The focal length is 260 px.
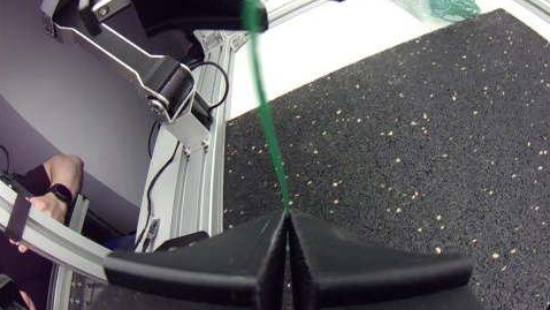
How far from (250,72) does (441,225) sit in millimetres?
491

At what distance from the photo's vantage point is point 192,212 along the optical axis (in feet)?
1.14

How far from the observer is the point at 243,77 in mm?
568

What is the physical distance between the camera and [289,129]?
382 mm

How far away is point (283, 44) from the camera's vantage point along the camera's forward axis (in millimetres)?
578

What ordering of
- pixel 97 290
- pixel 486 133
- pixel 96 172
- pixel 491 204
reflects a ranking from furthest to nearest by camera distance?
pixel 96 172 → pixel 97 290 → pixel 486 133 → pixel 491 204

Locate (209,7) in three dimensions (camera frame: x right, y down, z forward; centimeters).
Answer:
(-3.5, -7.7, 11.9)

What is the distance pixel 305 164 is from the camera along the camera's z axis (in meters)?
0.33

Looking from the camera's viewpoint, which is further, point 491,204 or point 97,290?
point 97,290

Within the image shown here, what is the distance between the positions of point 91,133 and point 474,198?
1632 mm

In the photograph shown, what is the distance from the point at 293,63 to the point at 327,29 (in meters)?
0.13

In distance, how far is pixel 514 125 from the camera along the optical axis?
8.08 inches

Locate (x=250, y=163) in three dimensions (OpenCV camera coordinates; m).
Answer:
(-0.036, 0.012, 0.381)

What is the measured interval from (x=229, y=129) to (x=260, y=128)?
0.230 ft

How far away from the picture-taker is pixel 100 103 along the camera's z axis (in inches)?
52.81

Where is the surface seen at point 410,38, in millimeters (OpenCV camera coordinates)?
(238, -206, 386)

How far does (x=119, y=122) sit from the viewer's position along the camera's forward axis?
1442 mm

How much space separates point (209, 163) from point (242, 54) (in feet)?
1.25

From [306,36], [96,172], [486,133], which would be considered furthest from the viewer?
[96,172]

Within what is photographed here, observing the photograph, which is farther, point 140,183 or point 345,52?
point 140,183

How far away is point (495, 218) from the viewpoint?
0.18 meters

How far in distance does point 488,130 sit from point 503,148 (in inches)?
1.14

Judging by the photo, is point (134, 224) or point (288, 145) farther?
point (134, 224)
